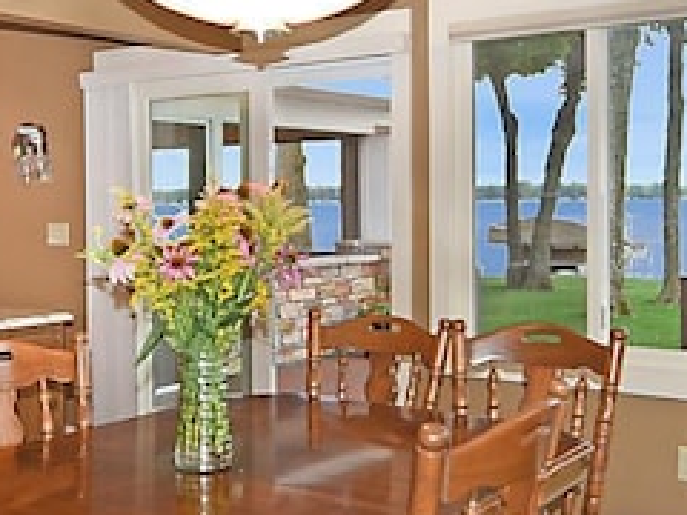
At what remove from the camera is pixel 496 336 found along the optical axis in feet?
10.0

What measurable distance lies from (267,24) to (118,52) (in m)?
3.25

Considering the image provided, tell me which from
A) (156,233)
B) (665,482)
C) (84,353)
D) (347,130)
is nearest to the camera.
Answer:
(156,233)

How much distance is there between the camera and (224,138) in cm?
523

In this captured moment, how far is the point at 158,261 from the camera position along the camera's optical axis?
6.94 feet

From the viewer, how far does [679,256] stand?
3.97m

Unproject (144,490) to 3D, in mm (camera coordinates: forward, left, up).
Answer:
(2070, 391, -453)

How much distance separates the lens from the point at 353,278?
5165mm

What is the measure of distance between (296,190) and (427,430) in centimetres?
361

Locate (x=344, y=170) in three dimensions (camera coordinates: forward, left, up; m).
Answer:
(4.96, 0.00, 0.42)

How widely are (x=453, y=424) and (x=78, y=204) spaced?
342 cm

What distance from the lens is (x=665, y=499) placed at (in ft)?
12.7

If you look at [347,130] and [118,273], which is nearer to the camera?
[118,273]

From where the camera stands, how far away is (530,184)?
4202 mm

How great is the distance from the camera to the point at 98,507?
1.95 m

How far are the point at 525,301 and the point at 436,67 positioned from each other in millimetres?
1011

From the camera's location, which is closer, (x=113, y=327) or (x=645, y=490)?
(x=645, y=490)

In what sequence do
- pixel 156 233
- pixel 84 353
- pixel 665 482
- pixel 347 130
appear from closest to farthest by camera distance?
pixel 156 233, pixel 84 353, pixel 665 482, pixel 347 130

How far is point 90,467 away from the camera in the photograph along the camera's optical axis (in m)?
2.25

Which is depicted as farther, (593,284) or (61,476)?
(593,284)

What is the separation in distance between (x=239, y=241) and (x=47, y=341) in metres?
2.11

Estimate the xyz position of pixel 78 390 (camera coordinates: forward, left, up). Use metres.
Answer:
(2.60, 0.66, -0.33)

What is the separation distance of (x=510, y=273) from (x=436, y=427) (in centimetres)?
283
